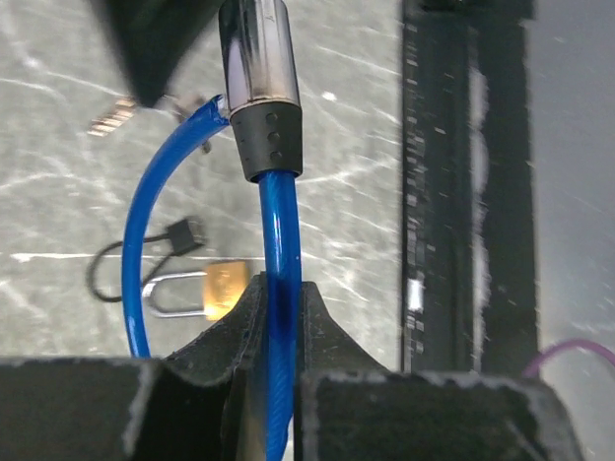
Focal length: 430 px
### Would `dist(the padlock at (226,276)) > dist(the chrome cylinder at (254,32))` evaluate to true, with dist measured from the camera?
yes

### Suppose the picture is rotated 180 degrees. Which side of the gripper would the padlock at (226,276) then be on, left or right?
right

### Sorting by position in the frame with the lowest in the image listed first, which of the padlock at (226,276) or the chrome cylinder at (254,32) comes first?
the padlock

